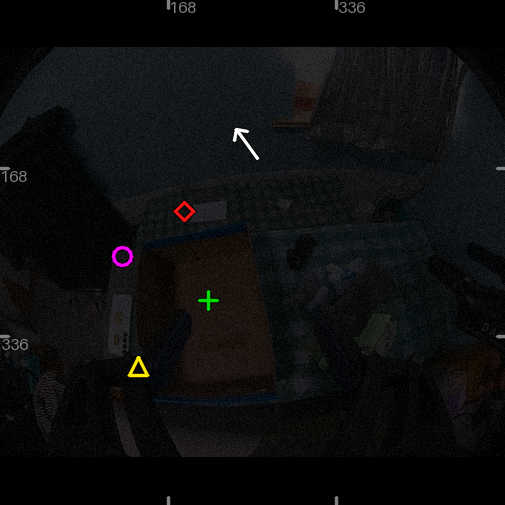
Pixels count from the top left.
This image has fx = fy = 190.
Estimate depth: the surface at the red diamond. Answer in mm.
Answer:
Approximately 972 millimetres
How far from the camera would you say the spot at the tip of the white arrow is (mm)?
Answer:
Approximately 718 millimetres
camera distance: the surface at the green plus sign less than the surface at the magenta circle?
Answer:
Yes
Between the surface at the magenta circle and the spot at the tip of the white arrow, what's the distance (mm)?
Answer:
Approximately 687 millimetres
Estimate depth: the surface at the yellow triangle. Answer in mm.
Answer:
Approximately 64 millimetres
